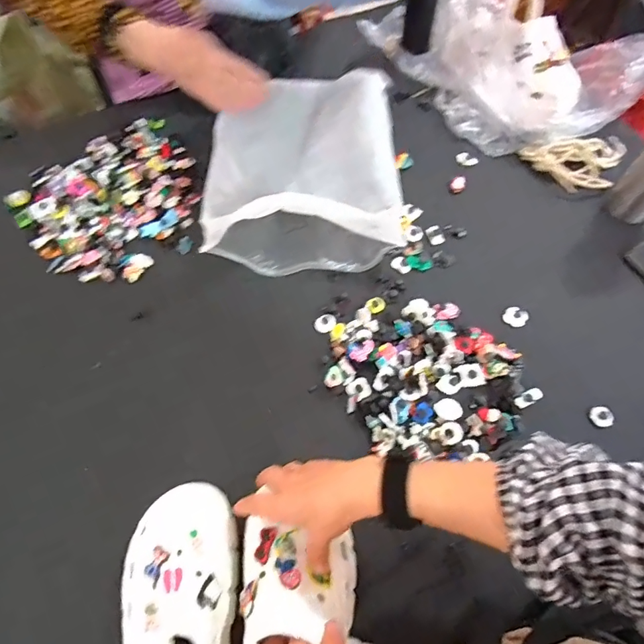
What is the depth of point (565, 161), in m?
0.71
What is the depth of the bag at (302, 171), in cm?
67.3
